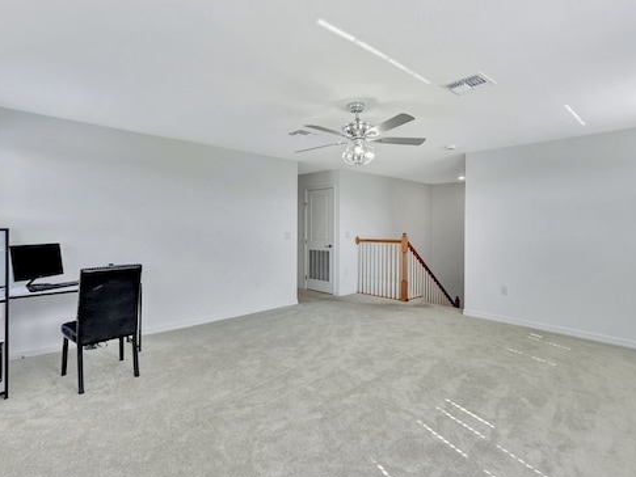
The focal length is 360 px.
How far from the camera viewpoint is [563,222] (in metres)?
4.51

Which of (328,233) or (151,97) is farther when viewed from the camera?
(328,233)

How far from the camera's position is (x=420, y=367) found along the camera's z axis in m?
3.48

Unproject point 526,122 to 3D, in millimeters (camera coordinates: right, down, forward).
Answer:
(2250, -1254, 3775)

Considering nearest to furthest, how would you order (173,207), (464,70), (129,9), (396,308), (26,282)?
(129,9) < (464,70) < (26,282) < (173,207) < (396,308)

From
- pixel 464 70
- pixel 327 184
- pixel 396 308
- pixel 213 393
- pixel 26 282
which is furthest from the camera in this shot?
pixel 327 184

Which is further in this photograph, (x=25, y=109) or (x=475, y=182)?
(x=475, y=182)

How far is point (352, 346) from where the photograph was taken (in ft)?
13.4

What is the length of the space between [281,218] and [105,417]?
3816mm

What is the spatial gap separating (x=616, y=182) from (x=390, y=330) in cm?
321

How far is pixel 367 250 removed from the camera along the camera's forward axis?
24.1 feet

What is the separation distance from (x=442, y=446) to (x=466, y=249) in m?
3.74

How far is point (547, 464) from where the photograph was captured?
81.3 inches

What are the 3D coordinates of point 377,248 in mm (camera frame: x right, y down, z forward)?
(1205, 188, 7271)

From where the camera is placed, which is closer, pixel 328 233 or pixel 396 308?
pixel 396 308

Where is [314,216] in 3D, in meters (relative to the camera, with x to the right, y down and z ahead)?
(-0.07, -0.46, 7.41)

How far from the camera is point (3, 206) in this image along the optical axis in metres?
3.64

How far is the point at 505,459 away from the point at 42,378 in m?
3.71

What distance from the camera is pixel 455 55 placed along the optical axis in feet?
7.62

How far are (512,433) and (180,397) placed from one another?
2.42m

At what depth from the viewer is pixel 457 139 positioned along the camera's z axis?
451cm

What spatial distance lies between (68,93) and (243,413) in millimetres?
3059

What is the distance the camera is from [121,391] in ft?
9.98
